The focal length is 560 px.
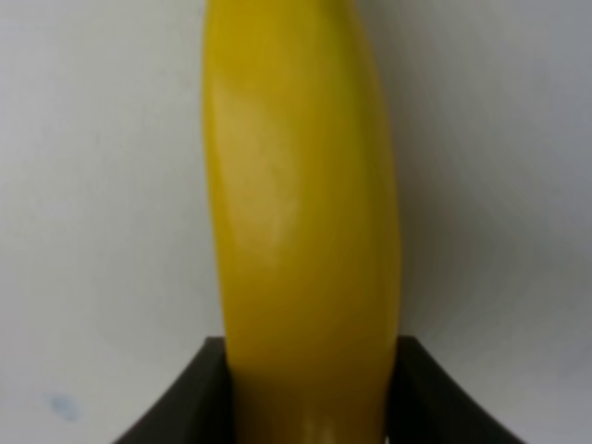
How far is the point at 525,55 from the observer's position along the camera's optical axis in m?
0.109

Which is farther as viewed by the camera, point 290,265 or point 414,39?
point 414,39

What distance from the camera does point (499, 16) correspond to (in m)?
0.107

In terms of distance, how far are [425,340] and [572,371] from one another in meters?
0.033

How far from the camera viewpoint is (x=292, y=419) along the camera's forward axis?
0.097 m

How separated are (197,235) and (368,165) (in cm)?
5.2

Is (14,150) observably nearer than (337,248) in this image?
No

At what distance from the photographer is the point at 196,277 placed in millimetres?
129

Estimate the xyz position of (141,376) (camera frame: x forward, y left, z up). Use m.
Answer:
(0.138, 0.038, -0.037)

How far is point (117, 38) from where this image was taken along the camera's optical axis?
11.6 cm

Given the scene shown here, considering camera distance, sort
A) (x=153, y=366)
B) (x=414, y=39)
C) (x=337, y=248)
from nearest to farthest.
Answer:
(x=337, y=248) < (x=414, y=39) < (x=153, y=366)

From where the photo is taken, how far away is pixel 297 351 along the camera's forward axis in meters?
0.093

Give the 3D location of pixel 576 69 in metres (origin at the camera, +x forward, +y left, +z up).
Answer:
(0.108, -0.054, 0.030)

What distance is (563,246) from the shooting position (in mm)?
118

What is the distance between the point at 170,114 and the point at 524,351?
3.68 inches

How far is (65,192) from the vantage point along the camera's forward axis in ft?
0.415

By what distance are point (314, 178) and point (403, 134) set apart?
0.122 feet

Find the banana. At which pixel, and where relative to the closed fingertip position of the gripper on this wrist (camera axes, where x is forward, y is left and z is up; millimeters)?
[302, 213], offset (-33, 4, 33)
